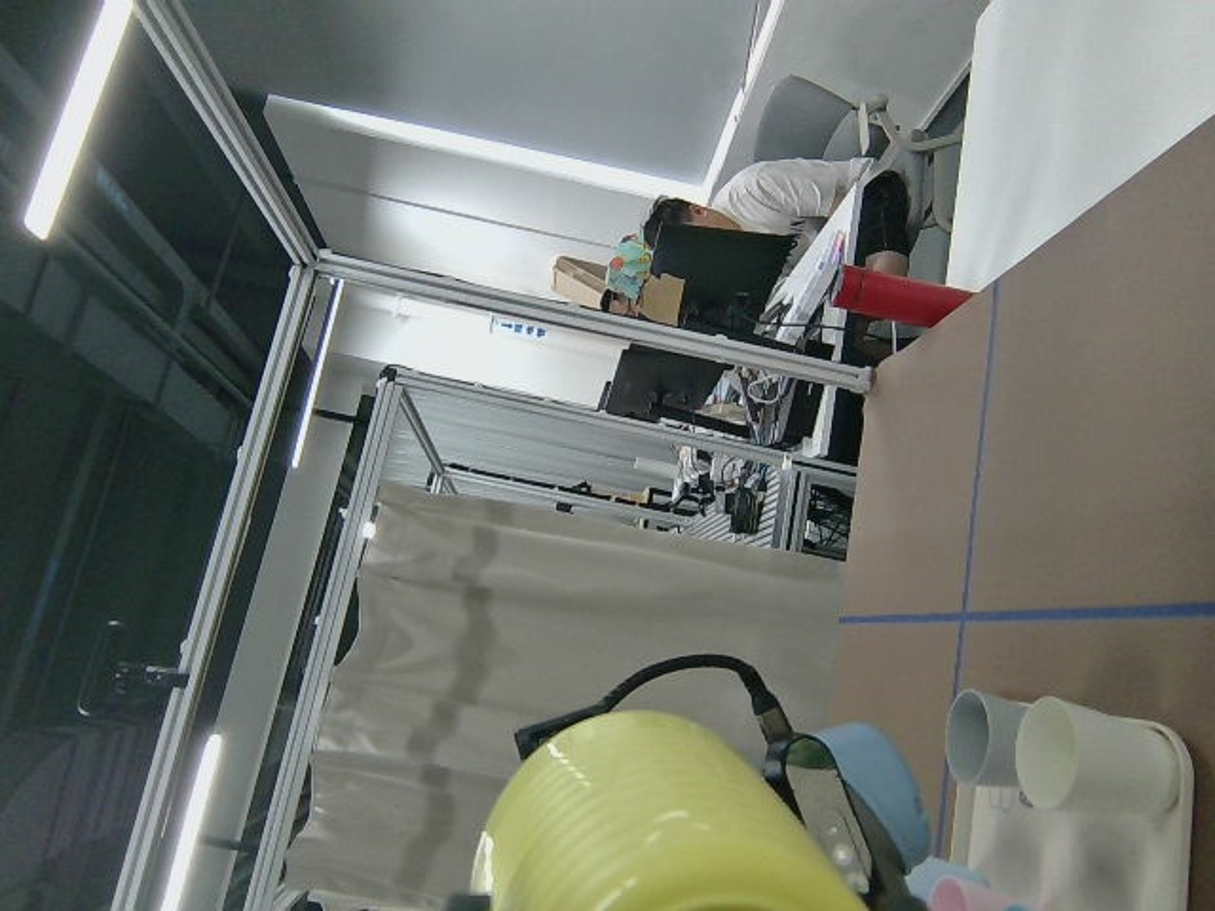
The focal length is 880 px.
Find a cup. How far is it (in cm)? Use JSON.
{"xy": [1083, 758], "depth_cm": 60.2}
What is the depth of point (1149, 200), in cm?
76.6
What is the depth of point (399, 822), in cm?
162.4
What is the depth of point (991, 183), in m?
1.336
